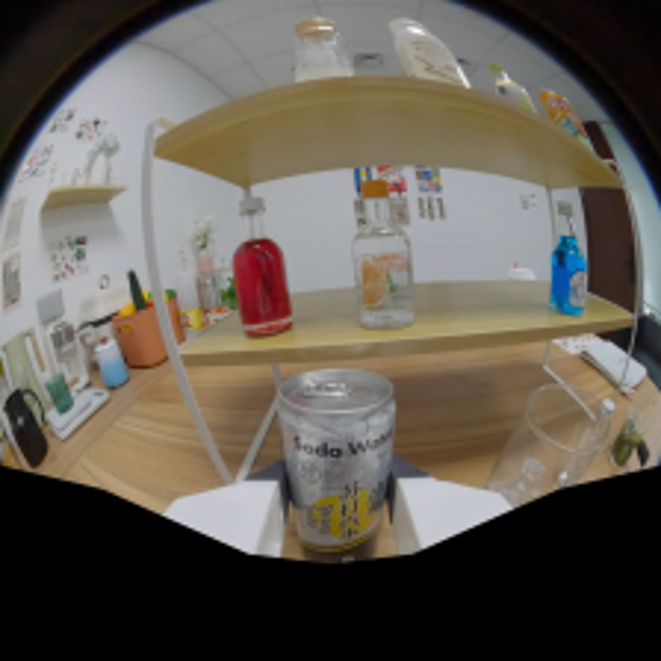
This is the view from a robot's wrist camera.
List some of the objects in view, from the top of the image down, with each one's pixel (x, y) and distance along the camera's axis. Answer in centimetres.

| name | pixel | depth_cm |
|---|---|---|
| glass jar | [382, 252] | 14.7 |
| red glass bottle | [258, 264] | 16.1 |
| glass jar | [208, 293] | 58.9 |
| orange storage box | [140, 337] | 51.1 |

